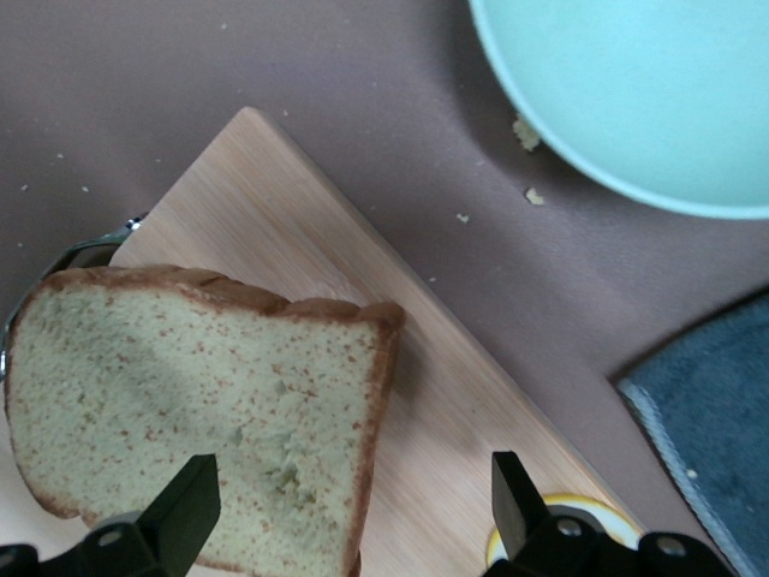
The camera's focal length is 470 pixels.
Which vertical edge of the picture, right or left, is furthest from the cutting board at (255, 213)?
right

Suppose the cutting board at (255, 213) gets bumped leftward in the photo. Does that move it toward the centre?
no

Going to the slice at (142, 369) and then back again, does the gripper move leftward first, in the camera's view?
yes

